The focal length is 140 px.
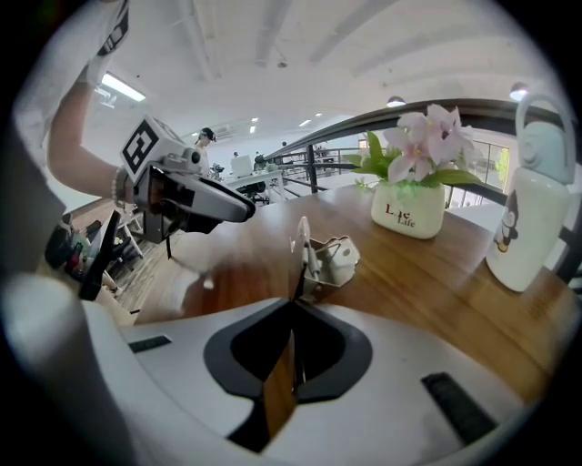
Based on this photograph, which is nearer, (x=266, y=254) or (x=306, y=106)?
(x=266, y=254)

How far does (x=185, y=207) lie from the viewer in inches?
5.16

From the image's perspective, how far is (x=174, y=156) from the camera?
0.130 m

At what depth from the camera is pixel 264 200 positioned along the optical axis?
124.71 inches

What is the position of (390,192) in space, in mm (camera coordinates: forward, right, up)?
(178, 150, 57)

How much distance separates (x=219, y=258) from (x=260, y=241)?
0.078 metres

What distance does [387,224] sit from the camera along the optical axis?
199 mm

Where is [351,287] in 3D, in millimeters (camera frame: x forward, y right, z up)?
(129, 62, -59)

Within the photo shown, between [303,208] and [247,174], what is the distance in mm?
1761

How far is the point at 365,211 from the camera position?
0.278m

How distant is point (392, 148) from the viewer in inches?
5.82

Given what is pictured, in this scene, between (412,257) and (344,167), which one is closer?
(412,257)

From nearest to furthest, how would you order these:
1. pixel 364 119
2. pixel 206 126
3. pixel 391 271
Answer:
pixel 391 271, pixel 364 119, pixel 206 126

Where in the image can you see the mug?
(536, 217)

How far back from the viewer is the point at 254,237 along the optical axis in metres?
0.262

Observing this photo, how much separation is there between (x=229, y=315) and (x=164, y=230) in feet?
0.524

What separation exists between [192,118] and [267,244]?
494.8 cm

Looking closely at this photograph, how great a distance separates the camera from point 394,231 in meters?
0.195
